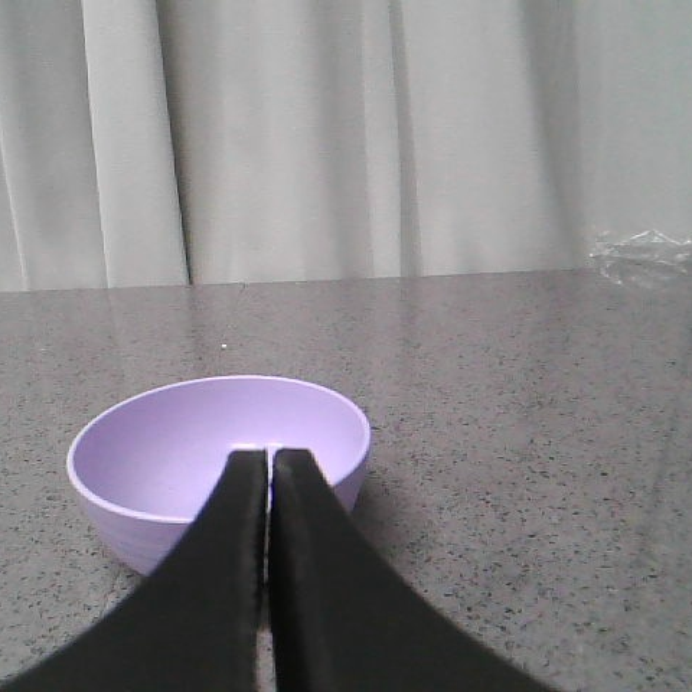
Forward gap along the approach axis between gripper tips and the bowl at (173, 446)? 216 mm.
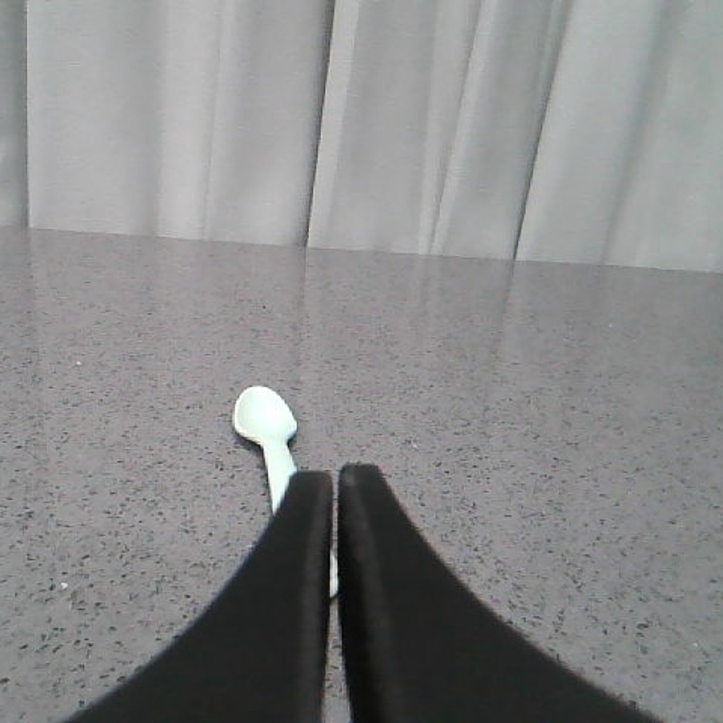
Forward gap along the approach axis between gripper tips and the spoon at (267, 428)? 231 mm.
